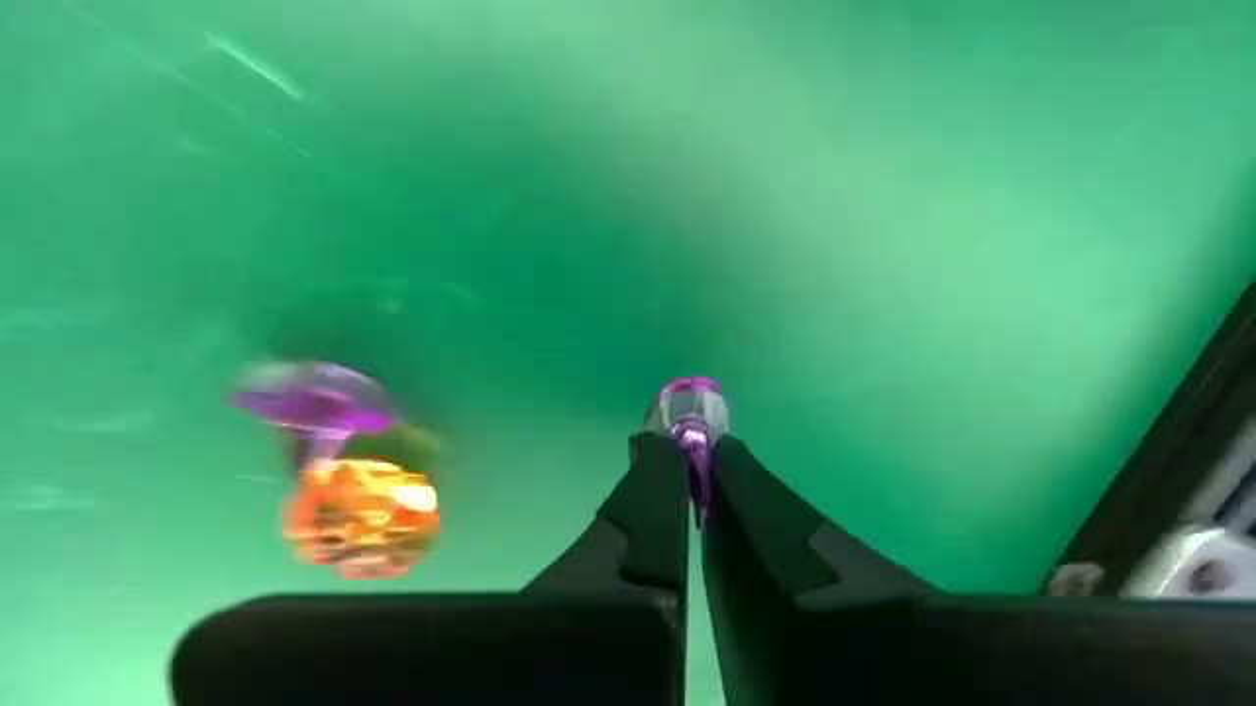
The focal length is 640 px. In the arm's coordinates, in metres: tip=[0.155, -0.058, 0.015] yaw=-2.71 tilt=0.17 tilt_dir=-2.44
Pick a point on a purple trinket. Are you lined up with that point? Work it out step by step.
Purple trinket: pixel (687, 414)
Going straight down, the gripper lands at: (680, 429)
Error right in the picture: about -0.002 m
Error up in the picture: about 0.008 m
Picture right, in the arm's axes = (cos(yaw), sin(yaw)) = (cos(-2.71), sin(-2.71)) = (-0.908, -0.418)
Picture up, in the arm's axes = (-sin(yaw), cos(yaw)) = (0.418, -0.908)
Move = error right * picture right + error up * picture up = -0.002 * (-0.908, -0.418) + 0.008 * (0.418, -0.908) = (0.005, -0.006) m
New position = tip + move = (0.155, -0.058) + (0.005, -0.006) = (0.160, -0.064) m
Distance to move = sqrt(0.005^2 + (-0.006)^2) = 0.008 m
Lined up (within 0.02 m)? 0.008 < 0.02, so yes
